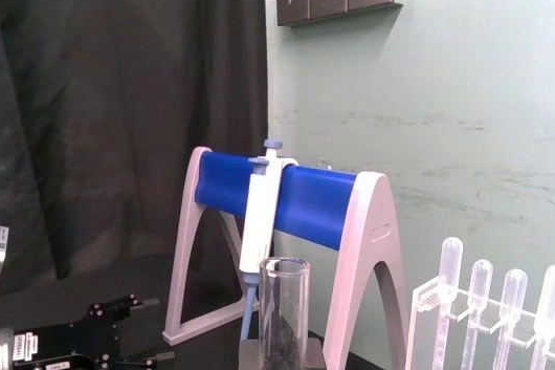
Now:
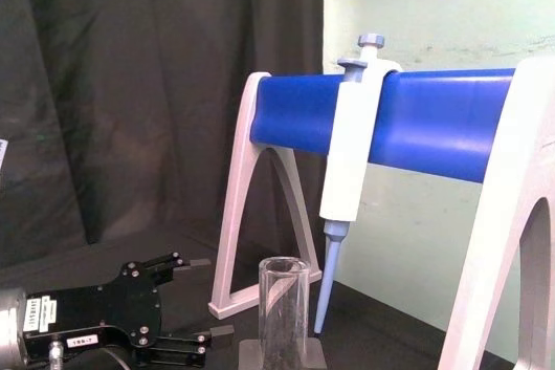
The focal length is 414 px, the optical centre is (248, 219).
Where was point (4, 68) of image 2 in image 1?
out of view
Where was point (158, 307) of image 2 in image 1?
[117, 339]
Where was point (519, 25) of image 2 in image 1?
[415, 103]
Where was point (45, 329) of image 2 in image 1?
[29, 358]
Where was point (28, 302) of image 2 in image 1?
[15, 337]
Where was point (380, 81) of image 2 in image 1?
[280, 173]
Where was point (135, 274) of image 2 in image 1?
[99, 313]
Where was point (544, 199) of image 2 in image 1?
[382, 262]
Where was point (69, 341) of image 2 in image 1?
[47, 367]
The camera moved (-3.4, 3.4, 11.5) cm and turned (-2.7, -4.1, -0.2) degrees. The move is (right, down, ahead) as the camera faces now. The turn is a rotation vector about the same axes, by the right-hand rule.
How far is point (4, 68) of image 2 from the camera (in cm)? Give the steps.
Same point in image 1: out of view, so can't triangulate
Estimated depth ≈ 57.9 cm
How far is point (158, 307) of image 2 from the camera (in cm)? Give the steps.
Same point in image 1: (117, 339)
Lens distortion: small
With the camera's turn undone = (117, 339) rotated by (2.7, 4.1, 0.2) degrees = (150, 316)
Shift in y = 316 - 307 = 9 px, too small to triangulate
Estimated depth ≈ 32.2 cm
